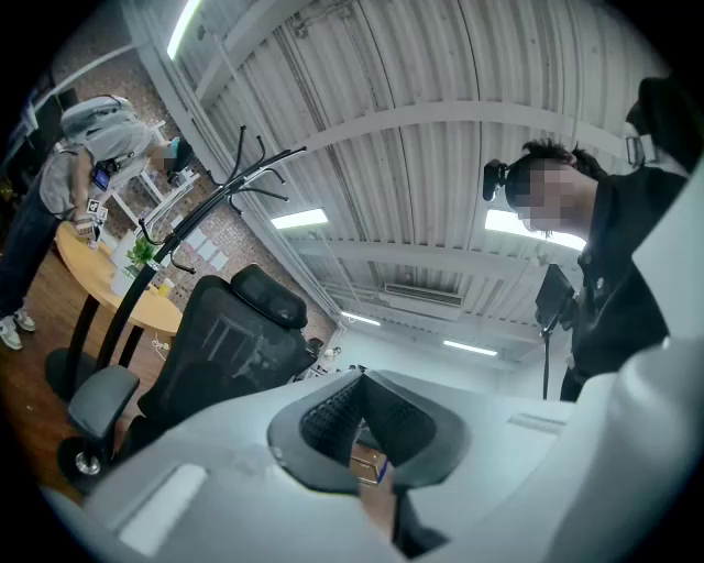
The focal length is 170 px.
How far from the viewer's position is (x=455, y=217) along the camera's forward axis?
163.5cm

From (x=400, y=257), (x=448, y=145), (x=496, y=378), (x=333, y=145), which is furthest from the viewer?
(x=496, y=378)

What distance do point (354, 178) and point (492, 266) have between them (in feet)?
6.54

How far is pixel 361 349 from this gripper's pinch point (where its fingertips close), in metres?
4.51

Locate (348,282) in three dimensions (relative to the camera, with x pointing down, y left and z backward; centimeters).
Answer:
(-4.2, 14.6, -324.8)

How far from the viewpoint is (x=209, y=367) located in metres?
0.38

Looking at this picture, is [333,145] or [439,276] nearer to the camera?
[333,145]

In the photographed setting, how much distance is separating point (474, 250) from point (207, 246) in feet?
12.41

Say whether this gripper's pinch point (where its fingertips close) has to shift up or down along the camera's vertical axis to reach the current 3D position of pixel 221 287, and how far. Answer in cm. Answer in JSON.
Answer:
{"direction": "up", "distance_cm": 4.2}

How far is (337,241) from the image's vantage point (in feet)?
9.15

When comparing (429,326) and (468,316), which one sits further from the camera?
(429,326)

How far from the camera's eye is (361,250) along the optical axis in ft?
8.32

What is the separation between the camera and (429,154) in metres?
1.24

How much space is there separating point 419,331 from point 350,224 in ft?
10.01

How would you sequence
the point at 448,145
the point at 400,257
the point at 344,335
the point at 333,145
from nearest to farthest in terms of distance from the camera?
1. the point at 448,145
2. the point at 333,145
3. the point at 400,257
4. the point at 344,335

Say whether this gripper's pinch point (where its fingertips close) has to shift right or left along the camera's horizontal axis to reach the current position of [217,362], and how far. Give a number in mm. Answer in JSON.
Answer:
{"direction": "left", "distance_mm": 445}

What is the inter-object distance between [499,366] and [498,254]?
298.5 centimetres

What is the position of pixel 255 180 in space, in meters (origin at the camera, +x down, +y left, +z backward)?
(-1.643, 1.582, -2.157)

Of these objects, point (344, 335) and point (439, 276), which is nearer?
point (439, 276)

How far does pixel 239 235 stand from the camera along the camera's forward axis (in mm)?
2451

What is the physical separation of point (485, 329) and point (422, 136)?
3232 millimetres

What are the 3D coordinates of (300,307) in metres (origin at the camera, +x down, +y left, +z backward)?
(0.100, 0.235, -0.691)

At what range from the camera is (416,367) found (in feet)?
11.90

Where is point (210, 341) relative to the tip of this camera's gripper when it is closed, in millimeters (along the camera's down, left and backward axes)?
(127, 464, -301)

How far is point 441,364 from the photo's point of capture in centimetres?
345.1

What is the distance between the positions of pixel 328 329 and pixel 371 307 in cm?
148.0

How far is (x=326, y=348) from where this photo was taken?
4247 mm
